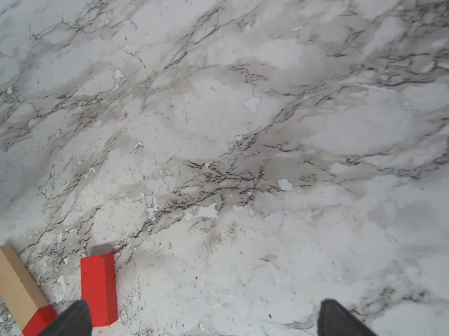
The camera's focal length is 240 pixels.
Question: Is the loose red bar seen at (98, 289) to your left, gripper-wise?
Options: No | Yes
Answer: Yes

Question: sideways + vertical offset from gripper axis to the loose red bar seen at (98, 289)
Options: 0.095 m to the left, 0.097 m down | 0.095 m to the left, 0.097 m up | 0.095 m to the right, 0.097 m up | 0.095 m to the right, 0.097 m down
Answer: 0.095 m to the left, 0.097 m down

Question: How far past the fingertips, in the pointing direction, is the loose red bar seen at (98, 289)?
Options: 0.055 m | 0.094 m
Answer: 0.094 m

